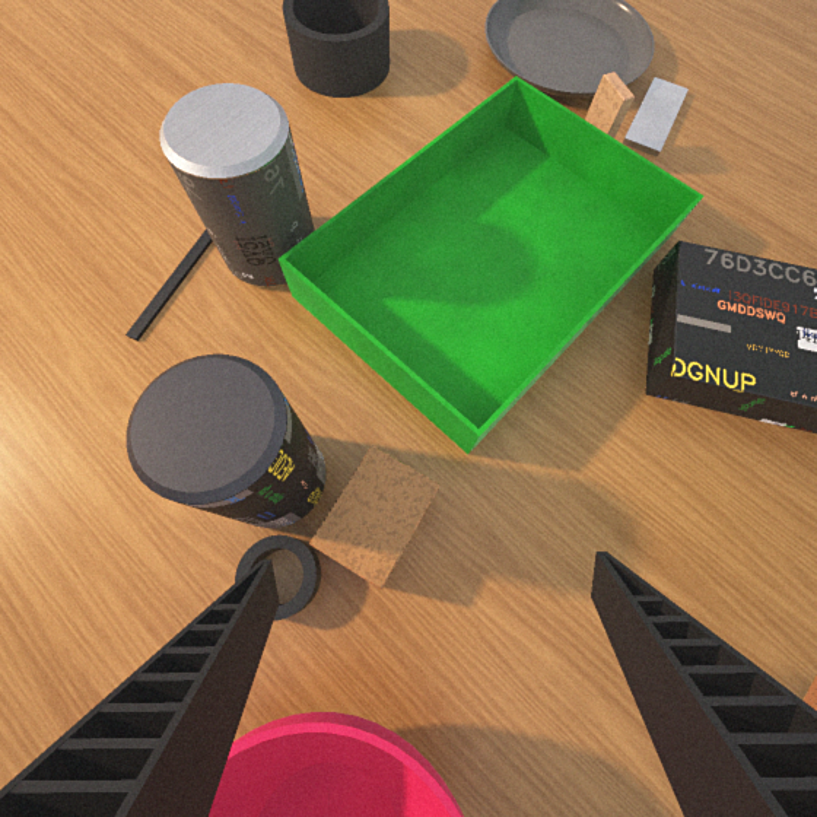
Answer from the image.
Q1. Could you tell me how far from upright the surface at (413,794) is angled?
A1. 43°.

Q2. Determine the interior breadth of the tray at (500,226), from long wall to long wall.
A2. 17cm.

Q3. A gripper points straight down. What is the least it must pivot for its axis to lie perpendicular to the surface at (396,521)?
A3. 0°.

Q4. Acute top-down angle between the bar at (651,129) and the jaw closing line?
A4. 61°.

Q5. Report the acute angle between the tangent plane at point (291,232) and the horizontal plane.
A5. 90°.

